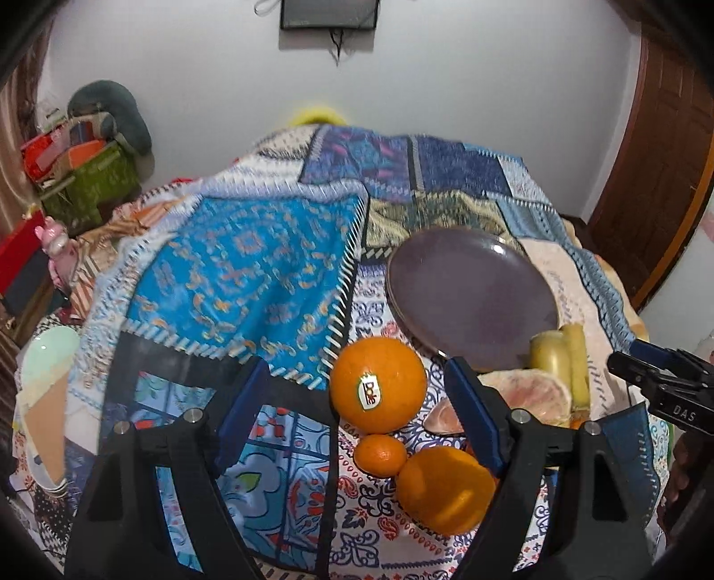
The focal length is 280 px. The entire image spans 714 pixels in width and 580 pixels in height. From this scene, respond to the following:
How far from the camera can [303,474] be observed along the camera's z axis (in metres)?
0.138

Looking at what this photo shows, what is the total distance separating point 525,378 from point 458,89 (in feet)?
4.562

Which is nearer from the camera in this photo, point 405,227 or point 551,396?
point 551,396

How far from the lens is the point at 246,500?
0.128m

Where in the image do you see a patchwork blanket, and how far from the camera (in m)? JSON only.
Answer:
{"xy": [241, 267], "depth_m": 0.244}

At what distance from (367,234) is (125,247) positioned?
1.004 ft

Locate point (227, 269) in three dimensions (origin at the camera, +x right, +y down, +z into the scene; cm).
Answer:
(-12.2, -1.7, 23.7)

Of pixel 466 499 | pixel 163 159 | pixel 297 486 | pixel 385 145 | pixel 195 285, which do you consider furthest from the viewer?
pixel 163 159

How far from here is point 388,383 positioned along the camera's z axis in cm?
15.4

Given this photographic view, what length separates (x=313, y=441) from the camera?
157 millimetres

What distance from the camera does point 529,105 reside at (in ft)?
3.451

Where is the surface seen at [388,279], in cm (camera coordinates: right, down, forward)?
(2.9, -0.8, 25.8)

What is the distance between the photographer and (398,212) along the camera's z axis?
0.388 meters

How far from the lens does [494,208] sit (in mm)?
425

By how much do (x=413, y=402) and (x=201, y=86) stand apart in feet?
4.659

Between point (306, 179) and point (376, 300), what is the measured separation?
0.255 m

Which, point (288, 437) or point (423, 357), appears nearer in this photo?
point (288, 437)

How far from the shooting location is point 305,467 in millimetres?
141
